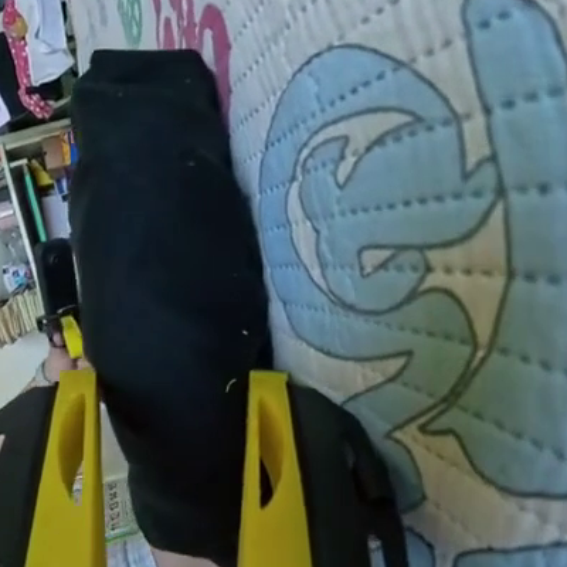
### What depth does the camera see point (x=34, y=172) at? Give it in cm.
around 194.4 centimetres

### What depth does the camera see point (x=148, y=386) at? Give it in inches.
around 4.3 inches

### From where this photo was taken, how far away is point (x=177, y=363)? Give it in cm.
around 11.0 centimetres

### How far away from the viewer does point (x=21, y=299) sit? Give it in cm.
around 186.9 centimetres

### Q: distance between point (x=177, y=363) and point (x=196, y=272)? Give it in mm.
around 27 millimetres

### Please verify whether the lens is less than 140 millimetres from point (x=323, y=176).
yes

